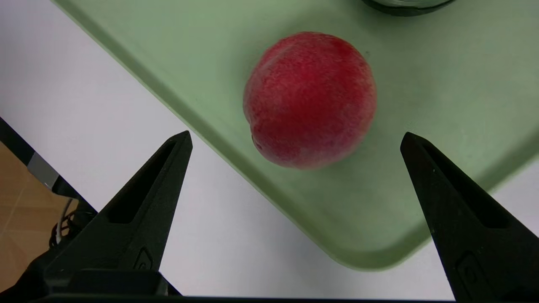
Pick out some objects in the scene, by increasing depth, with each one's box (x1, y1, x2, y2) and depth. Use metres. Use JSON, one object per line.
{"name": "red peach", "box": [243, 32, 376, 169], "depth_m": 0.118}
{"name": "green tray", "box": [56, 0, 539, 269], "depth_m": 0.161}

